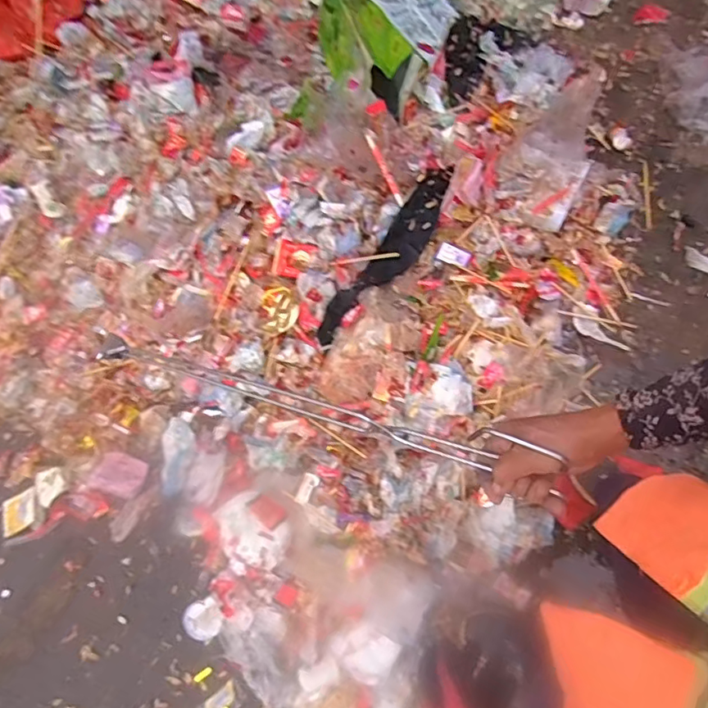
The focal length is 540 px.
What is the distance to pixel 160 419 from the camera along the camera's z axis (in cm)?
135.2

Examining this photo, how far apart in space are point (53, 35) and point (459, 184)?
123.3 cm

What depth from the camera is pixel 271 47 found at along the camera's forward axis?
1.565m

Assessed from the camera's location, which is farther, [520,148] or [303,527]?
[520,148]

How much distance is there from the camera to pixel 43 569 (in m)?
1.312

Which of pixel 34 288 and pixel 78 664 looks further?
pixel 34 288

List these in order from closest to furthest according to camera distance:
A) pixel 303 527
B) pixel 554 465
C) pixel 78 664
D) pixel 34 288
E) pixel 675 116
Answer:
pixel 554 465, pixel 303 527, pixel 78 664, pixel 34 288, pixel 675 116

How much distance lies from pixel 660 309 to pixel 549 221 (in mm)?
378

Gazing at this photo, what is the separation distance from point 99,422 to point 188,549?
383 mm

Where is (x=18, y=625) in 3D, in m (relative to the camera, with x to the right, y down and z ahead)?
(-0.791, 0.642, 1.282)

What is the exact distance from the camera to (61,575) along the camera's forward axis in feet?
4.299

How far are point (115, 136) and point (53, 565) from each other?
41.13 inches

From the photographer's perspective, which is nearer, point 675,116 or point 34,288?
point 34,288

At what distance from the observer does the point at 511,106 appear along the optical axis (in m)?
1.545

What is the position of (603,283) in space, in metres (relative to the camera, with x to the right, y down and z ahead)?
(0.676, -0.188, 1.448)

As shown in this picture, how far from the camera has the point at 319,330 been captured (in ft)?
4.276

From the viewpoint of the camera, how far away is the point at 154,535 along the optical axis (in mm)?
1321

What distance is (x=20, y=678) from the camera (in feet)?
4.092

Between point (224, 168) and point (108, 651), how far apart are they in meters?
1.169

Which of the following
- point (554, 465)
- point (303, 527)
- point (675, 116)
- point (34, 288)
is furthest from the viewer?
point (675, 116)

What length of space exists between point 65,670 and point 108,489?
16.15 inches

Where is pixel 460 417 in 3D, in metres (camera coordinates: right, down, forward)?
(0.240, 0.144, 1.204)

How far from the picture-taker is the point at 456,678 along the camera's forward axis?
0.491 metres
